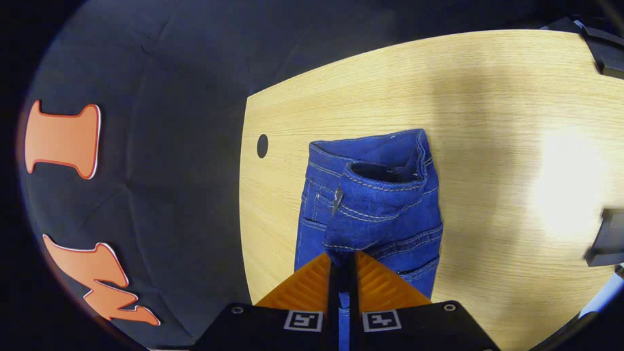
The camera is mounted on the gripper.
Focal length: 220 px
what's the real distance pixel (306, 115) to pixel (355, 148)
[a] 9.6cm
[b] 14.7cm
=> b
Which is the closer of the two, pixel (353, 268) or pixel (437, 227)?
[a] pixel (353, 268)
[b] pixel (437, 227)
=> a
dist pixel (479, 71) to pixel (493, 109)?
[a] 1.3cm
[b] 9.6cm
[c] 4.9cm
[d] 2.5cm
=> c
I want to know how far pixel (437, 227) is from pixel (186, 104).
[a] 113.8cm
[b] 223.2cm
[c] 58.0cm
=> c
From the camera, how far is pixel (493, 109)?
[a] 26.6cm
[b] 4.0cm
[c] 7.6cm
[d] 14.2cm
=> d
Which is farther out, pixel (479, 71) or pixel (306, 115)?
[a] pixel (479, 71)
[b] pixel (306, 115)
=> b
How far back from the lens is pixel (355, 148)?
[a] 18.5cm
[b] 27.8cm
=> b
